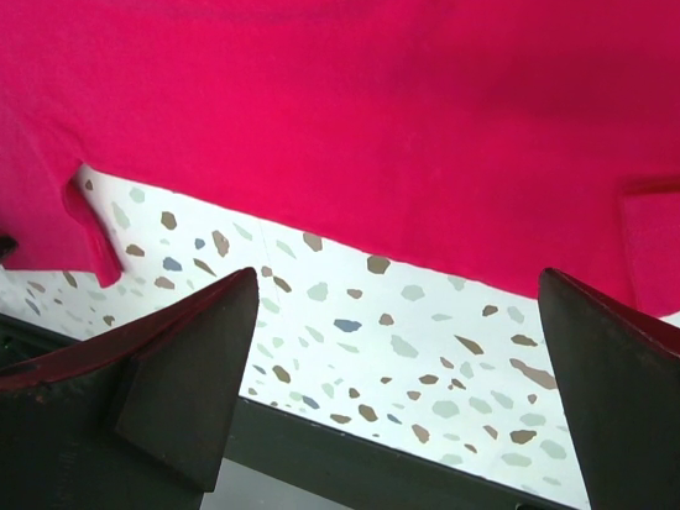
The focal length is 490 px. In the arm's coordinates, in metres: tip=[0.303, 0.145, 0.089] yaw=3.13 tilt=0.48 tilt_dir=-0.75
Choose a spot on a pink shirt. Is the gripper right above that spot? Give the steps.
Pink shirt: pixel (392, 66)
Going straight down, the gripper lands at: (464, 171)
Gap right in the image ≈ -0.032 m
Gap up in the image ≈ 0.043 m
Image right, in the arm's axes = (cos(yaw), sin(yaw)) = (cos(3.13), sin(3.13)) = (-1.000, 0.012)
Image up, in the arm's axes = (-sin(yaw), cos(yaw)) = (-0.012, -1.000)
Move = gap right × image right + gap up × image up = -0.032 × (-1.000, 0.012) + 0.043 × (-0.012, -1.000) = (0.031, -0.043) m
New position = tip + move = (0.303, 0.145) + (0.031, -0.043) = (0.334, 0.102) m
Length of the move = √(0.031² + (-0.043)²) = 0.053 m
Lined up (within 0.02 m)? 0.053 ≥ 0.02, so no
